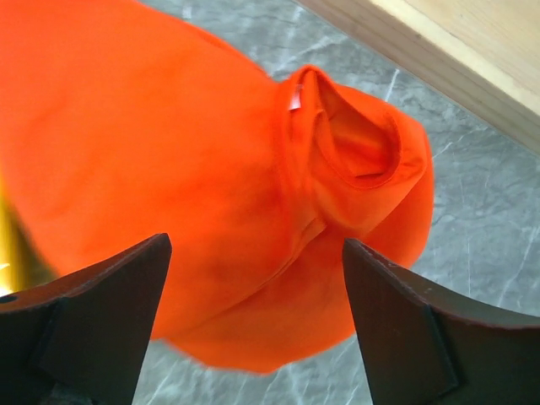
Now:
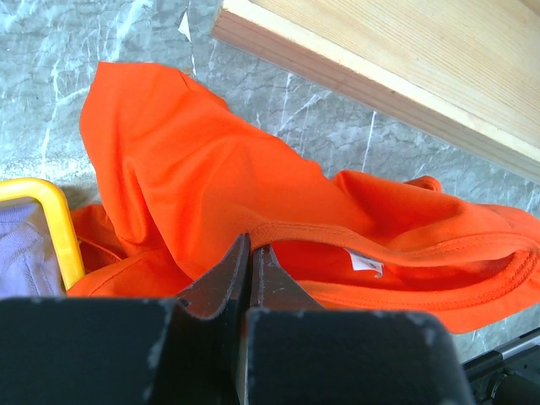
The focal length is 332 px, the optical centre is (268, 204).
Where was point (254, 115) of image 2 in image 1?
[249, 47]
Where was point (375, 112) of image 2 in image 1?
[397, 70]
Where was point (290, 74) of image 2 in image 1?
[299, 8]
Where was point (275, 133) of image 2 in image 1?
[271, 72]
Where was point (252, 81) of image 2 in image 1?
[254, 8]
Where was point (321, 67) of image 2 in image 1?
out of view
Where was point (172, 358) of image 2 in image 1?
on the gripper
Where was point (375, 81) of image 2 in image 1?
[396, 18]
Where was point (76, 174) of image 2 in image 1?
hidden
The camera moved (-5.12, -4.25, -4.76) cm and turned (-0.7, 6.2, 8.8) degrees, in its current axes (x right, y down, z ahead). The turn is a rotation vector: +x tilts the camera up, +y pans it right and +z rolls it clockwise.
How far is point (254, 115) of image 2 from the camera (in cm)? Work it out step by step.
Match in image 1: (249, 47)
Lens distortion: small
Corrected for the turn = (249, 47) rotated by (0.7, -6.2, -8.8) degrees = (188, 47)
Disparity in y = 47 - 115 = -68 px
Pixels from centre = 47 - 204 = -157 px
Depth = (focal length * move down - pixels from centre * move ahead) / disparity = (332 * (-4.25) - (-157) * (-4.76)) / (-68) = (-1411 - 747.32) / (-68) = -2158.32 / (-68) = 31.7 cm
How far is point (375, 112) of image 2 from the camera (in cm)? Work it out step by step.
Match in image 1: (397, 70)
Lens distortion: small
Corrected for the turn = (397, 70) rotated by (0.7, -6.2, -8.8) degrees = (336, 55)
Disparity in y = 55 - 112 = -57 px
Pixels from centre = 55 - 204 = -149 px
Depth = (focal length * move down - pixels from centre * move ahead) / disparity = (332 * (-4.25) - (-149) * (-4.76)) / (-57) = (-1411 - 709.24) / (-57) = -2120.24 / (-57) = 37.2 cm
